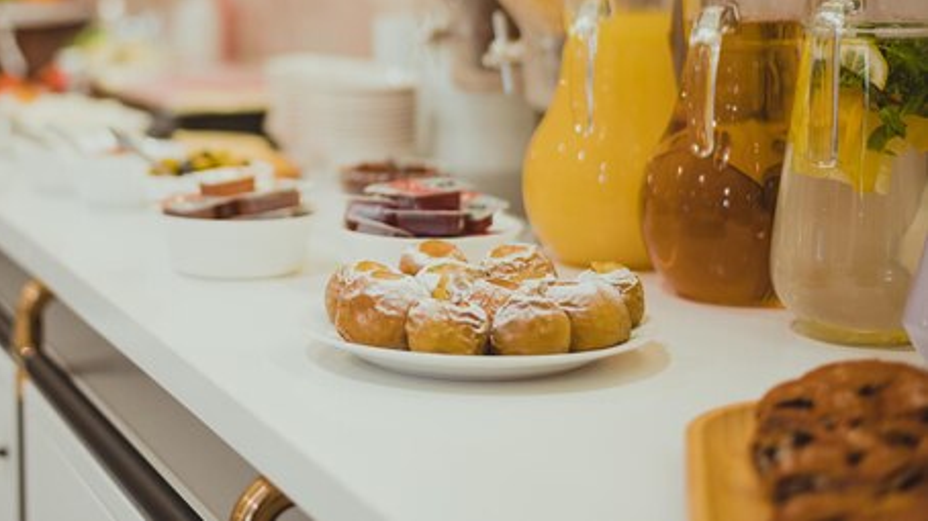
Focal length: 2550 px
Query: How do the white plate at (x=479, y=364) and the white bowl at (x=399, y=244) compare, which is closer to the camera?
a: the white plate
b: the white bowl
Result: a
Query: ok so pixel (x=467, y=217) and the plate of pastries at (x=483, y=313), which one is further away from the camera in this shot
a: pixel (x=467, y=217)
b: the plate of pastries at (x=483, y=313)
Result: a
Query: Is pixel (x=879, y=172) farther from the camera than the orange juice pitcher at (x=601, y=113)?
a: Yes
b: No
Result: b
Query: Estimate the real-world distance between the glass pitcher at (x=728, y=129) and the plate of pastries at (x=483, y=313).
a: 0.16m
b: 0.08m
c: 0.32m
d: 0.65m
Result: c
Query: Depth of the glass pitcher at (x=728, y=129) from the viewer?
a: 4.15m
b: 2.00m
Result: b
